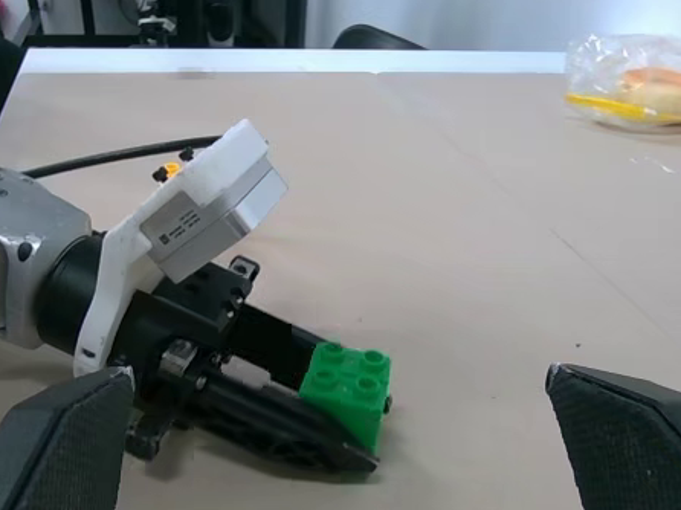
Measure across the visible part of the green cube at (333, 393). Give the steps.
Actual size ≈ 3.0 cm
Opposite edges: (301, 386), (385, 404)
Size in the image = √((385 - 301)² + (404 - 386)²) = 86 px
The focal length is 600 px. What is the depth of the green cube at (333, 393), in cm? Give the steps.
Depth = focal length · actual size / size in the image = 600 · 3.0 / 86 = 20.9 cm
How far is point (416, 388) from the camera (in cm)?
26.8
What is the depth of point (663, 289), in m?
0.35
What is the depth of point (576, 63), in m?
0.66
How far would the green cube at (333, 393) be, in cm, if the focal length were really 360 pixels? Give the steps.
Depth = focal length · actual size / size in the image = 360 · 3.0 / 86 = 12.6 cm
